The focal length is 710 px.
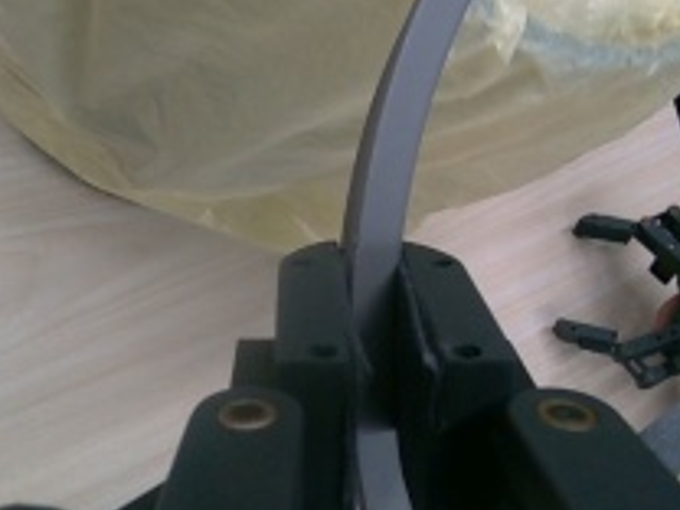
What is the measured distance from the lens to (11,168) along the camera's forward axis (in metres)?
0.318

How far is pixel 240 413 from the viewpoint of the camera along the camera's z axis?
0.073 m

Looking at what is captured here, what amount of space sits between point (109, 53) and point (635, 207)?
507 millimetres

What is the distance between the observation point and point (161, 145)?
21.7 centimetres

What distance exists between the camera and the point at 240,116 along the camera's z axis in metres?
0.188

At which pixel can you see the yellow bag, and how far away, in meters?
(227,27), 0.160 meters

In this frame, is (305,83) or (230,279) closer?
(305,83)

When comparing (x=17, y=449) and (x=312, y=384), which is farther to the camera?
(x=17, y=449)

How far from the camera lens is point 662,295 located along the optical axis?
1.955 feet

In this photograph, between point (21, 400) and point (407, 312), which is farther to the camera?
point (21, 400)

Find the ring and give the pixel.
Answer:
(390,194)

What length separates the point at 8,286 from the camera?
12.23 inches

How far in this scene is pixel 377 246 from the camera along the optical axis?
102 millimetres

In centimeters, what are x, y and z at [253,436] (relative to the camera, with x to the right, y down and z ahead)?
(-0.8, 1.7, 6.8)

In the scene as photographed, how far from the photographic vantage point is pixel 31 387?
31.0cm

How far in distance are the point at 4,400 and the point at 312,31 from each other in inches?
9.28

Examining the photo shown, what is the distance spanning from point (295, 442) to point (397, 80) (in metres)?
0.055

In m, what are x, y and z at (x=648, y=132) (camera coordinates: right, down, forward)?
(0.262, -0.104, 0.621)
